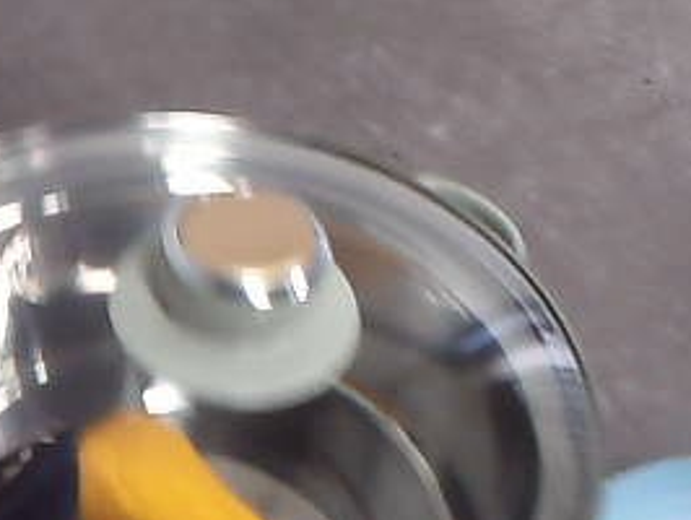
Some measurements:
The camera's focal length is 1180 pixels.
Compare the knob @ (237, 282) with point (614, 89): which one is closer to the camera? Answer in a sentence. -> Of the two, the knob @ (237, 282) and point (614, 89), the one nearest the camera is the knob @ (237, 282).
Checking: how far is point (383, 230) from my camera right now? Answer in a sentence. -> As far as I can tell, point (383, 230) is 44 centimetres from the camera.
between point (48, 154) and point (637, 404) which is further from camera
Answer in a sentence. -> When point (48, 154) and point (637, 404) are compared by camera distance, the farther is point (637, 404).
